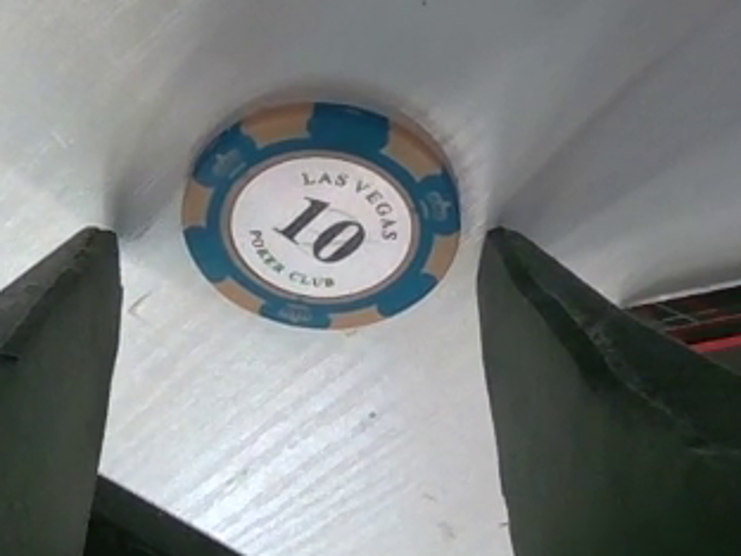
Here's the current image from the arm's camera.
Operator: Not the length, the width: how wide is the chip located at (x=319, y=198) (millimetres)? A rough figure will do. Answer in a sentence.
Robot: My estimate is 40mm.
